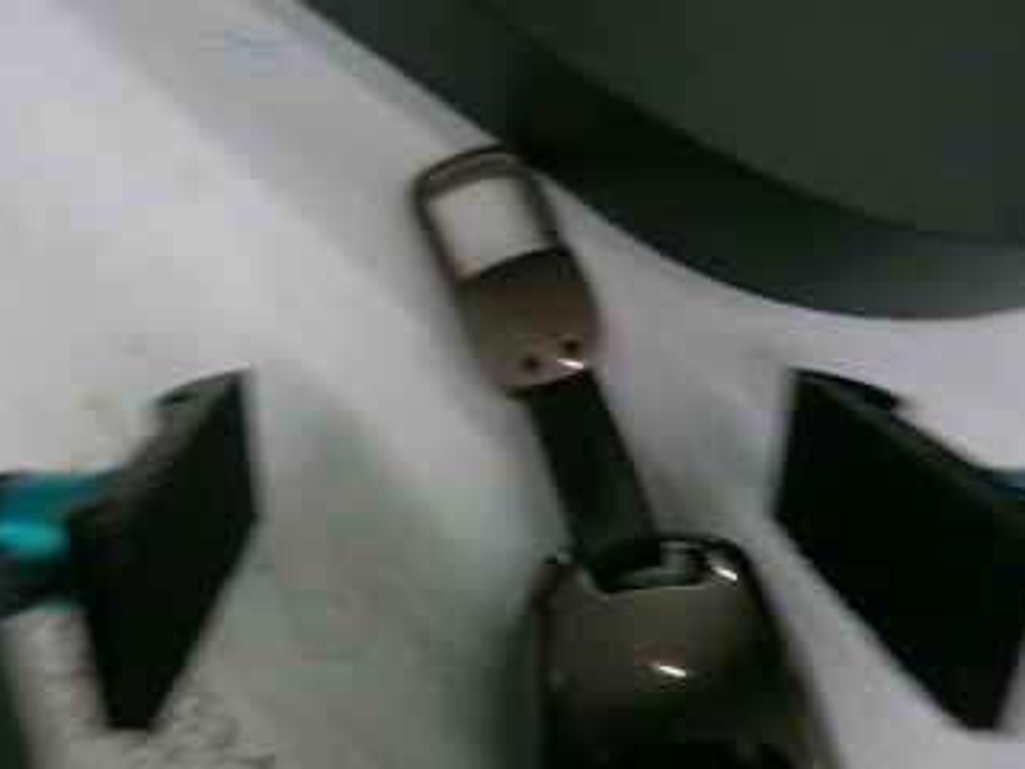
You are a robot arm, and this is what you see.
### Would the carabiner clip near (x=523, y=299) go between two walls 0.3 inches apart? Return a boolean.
false

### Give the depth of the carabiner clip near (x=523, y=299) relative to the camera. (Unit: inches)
about 4.2 inches

